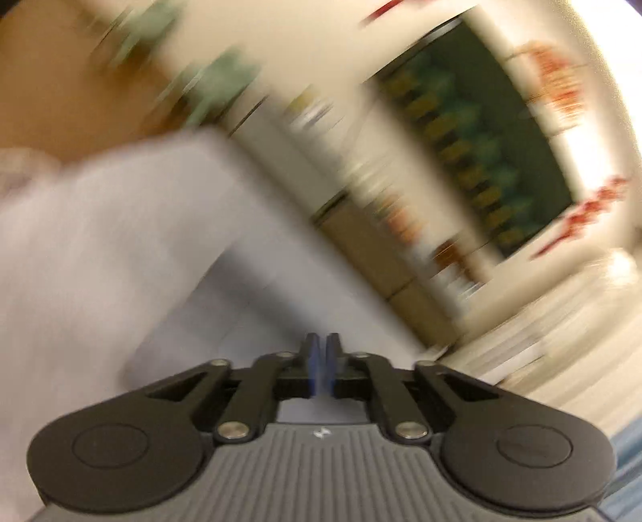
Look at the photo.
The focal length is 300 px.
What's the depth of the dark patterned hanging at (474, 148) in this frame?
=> Close to 1.40 m.
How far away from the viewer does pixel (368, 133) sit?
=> Close to 1.52 m.
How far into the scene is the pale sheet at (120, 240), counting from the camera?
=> 0.24 m, roughly.
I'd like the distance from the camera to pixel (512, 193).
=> Around 1.48 m.
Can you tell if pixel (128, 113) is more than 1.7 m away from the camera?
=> No
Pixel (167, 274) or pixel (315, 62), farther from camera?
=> The farther one is pixel (315, 62).
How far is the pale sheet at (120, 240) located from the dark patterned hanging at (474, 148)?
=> Roughly 1.67 m.
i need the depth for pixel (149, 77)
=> Approximately 1.33 m.
